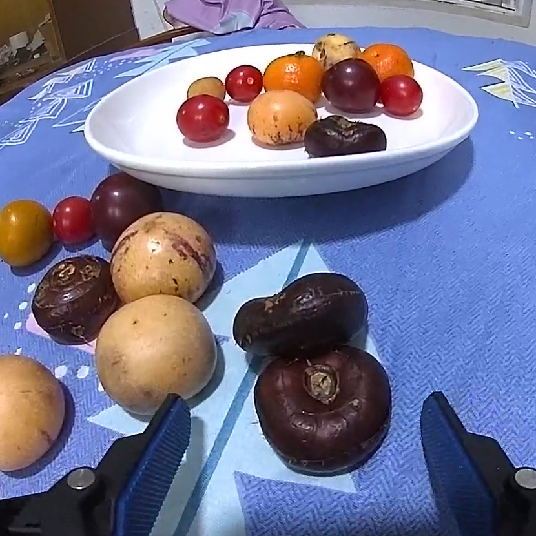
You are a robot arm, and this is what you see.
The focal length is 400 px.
Width of the dark wrinkled fruit at (321, 309) please.
=> Approximately 22 millimetres
How long would the dark wrinkled fruit at (321, 309) be if I held it up to a ruler?
=> Approximately 44 millimetres
